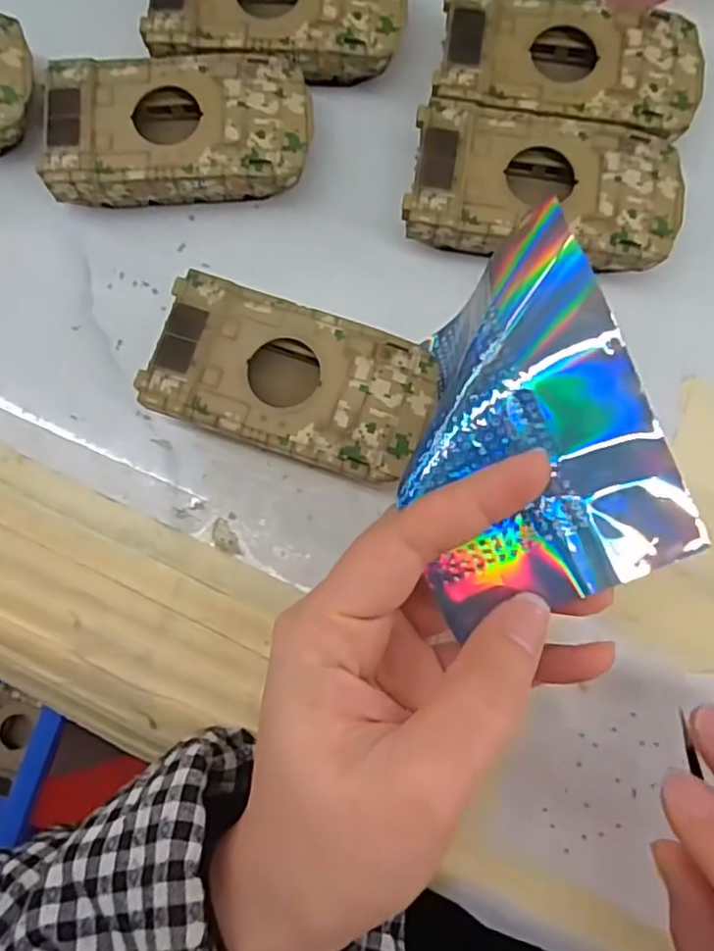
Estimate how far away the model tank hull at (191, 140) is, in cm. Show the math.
Edges: (43, 136), (311, 124)
Physical size ~ 10.2 cm
Size in the image = sqrt((311 - 43)**2 + (136 - 124)**2) = 268 px
Focal length ~ 660 px
Distance from the camera = focal length * physical size / size in the image = 660 * 10.2 / 268 = 25.1 cm
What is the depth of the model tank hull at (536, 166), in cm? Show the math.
Edges: (414, 173), (684, 216)
Physical size ~ 10.2 cm
Size in the image = sqrt((684 - 414)**2 + (216 - 173)**2) = 273 px
Distance from the camera = focal length * physical size / size in the image = 660 * 10.2 / 273 = 24.7 cm
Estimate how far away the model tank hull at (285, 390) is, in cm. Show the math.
Edges: (161, 333), (427, 425)
Physical size ~ 10.0 cm
Size in the image = sqrt((427 - 161)**2 + (425 - 333)**2) = 281 px
Distance from the camera = focal length * physical size / size in the image = 660 * 10.0 / 281 = 23.5 cm
